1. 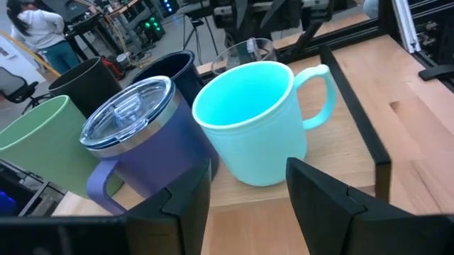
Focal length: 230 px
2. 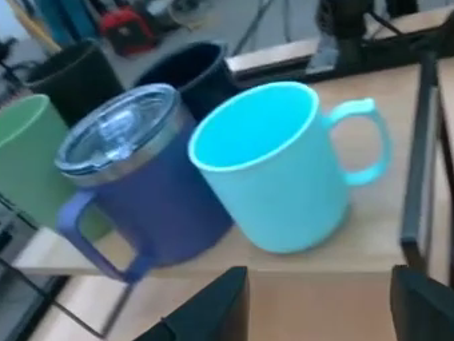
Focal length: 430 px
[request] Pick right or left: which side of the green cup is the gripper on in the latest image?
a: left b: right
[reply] b
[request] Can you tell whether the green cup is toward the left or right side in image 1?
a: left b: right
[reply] a
